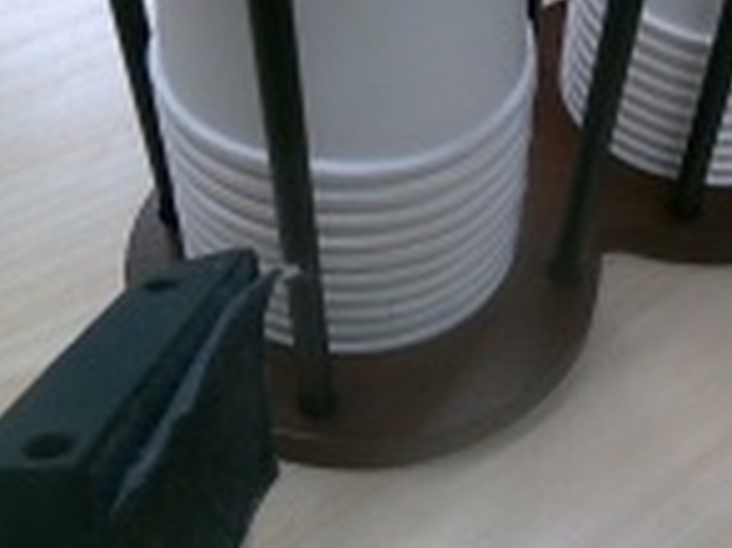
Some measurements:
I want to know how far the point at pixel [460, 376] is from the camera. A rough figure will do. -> Maybe 0.23 m.
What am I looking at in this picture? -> A dark gripper jaw reaches in from the lower left towards a stack of white cups held between dark upright rods on a brown base, with another stack partly visible behind on a light wood-grain surface.
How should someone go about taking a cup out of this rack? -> Lift it gently straight up, so it clears the upright rods without squashing the cup or tipping the rack.
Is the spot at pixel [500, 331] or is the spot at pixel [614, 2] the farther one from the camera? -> My answer is the spot at pixel [500, 331].
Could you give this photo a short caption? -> Stacked white cups in a dark rack on a pale tabletop.
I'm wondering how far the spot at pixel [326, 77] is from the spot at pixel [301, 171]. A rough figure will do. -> About 0.02 m.
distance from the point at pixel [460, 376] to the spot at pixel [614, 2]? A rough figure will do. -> Straight line: 0.08 m.
